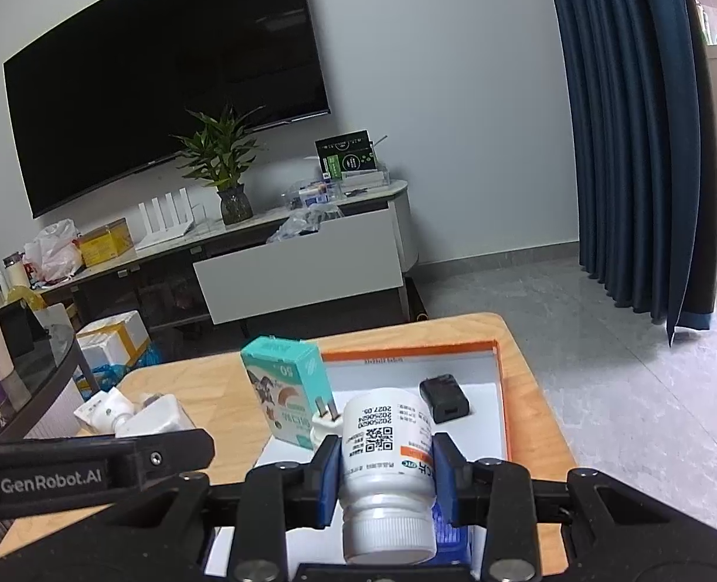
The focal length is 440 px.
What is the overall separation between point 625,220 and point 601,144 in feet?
0.914

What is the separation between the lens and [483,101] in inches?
58.57

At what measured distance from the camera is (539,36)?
53.36 inches

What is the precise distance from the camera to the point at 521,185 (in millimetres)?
1605

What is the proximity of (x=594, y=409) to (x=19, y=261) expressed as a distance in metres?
2.104

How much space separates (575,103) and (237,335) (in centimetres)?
153.9

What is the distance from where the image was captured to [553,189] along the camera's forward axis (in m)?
1.596

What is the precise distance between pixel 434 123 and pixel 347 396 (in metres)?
1.349

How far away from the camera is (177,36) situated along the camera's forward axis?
136.1 cm

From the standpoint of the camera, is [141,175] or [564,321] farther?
[141,175]

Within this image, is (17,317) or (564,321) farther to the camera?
(564,321)

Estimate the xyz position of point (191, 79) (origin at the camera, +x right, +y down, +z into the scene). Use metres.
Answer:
(-0.630, -0.809, 1.427)

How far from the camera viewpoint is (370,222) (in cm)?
122.5

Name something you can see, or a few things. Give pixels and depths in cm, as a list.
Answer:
- white plastic pill bottle (387, 475): 10.8 cm

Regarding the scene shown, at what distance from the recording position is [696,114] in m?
0.745

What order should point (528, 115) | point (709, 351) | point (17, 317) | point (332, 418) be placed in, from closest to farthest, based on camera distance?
point (332, 418) → point (17, 317) → point (709, 351) → point (528, 115)

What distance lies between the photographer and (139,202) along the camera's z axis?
1.636 meters

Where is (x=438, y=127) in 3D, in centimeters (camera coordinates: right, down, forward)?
(28.8, -61.7, 154.3)
